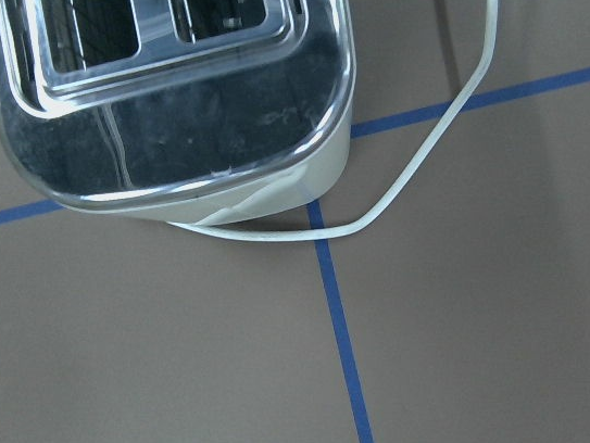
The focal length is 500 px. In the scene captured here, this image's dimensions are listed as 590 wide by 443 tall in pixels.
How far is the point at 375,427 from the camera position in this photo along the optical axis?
1.220 feet

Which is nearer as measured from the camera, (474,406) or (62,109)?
(62,109)

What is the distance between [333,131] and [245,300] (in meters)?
0.213

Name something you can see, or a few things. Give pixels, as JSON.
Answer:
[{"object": "white cord", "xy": [438, 133]}]

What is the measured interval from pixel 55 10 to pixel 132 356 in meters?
0.261

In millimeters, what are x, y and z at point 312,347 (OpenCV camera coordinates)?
(13, 95, 379)

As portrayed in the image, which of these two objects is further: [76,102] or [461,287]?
[461,287]

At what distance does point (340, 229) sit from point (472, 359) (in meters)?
0.136

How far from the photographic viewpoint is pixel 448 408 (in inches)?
14.45

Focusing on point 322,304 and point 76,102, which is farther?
point 322,304

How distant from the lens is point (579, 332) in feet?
1.179

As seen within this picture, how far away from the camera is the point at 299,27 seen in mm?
201

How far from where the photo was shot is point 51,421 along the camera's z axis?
15.68 inches

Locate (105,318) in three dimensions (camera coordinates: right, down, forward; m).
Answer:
(-0.147, 0.076, 0.398)

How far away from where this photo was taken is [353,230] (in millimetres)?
377

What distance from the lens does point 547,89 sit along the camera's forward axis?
370 mm

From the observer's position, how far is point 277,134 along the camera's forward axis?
200 millimetres

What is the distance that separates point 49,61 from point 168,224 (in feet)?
0.643
